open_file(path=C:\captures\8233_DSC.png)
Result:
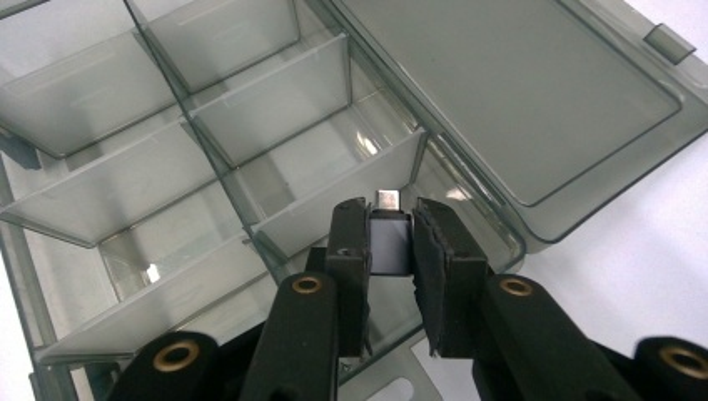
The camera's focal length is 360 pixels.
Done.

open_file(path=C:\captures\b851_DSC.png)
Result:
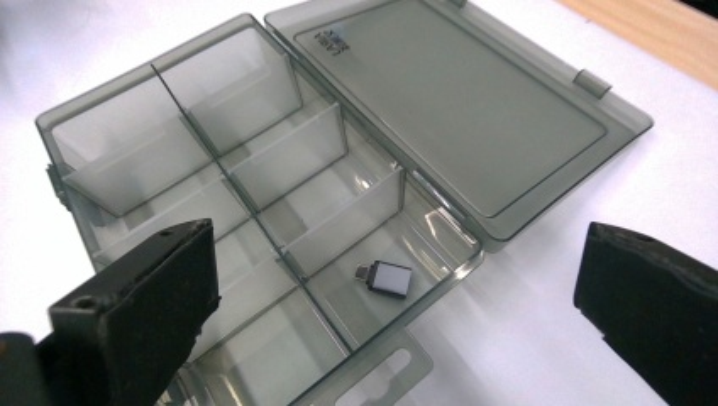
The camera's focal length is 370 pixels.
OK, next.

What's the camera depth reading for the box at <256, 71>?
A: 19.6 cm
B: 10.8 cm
A
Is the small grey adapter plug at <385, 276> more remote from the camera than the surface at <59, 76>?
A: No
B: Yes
A
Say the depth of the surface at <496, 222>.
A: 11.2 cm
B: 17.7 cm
B
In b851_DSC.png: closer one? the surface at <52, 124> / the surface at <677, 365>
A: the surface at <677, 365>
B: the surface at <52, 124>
A
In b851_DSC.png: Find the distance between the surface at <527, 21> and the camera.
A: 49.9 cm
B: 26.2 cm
B
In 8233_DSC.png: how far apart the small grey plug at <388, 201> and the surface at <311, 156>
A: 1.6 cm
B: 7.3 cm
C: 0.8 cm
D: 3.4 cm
B
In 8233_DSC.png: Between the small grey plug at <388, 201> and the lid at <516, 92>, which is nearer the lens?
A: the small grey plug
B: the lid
A
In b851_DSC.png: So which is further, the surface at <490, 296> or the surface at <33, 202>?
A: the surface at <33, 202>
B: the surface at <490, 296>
A
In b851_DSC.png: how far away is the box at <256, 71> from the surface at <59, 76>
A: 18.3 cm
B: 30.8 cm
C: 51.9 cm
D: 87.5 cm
A
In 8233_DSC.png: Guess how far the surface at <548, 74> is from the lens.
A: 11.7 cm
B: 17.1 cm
B
